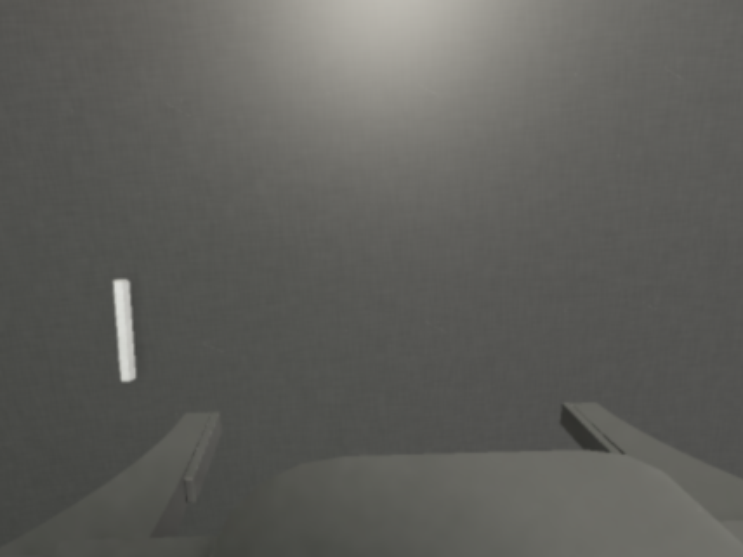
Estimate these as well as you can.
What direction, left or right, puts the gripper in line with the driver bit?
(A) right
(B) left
B
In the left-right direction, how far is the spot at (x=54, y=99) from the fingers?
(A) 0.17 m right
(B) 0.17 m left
B
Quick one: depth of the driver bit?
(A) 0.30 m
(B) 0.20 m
A
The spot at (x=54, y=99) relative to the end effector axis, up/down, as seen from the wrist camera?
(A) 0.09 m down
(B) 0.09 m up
B
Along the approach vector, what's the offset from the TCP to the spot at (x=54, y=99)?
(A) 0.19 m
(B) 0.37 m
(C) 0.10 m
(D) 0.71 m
A
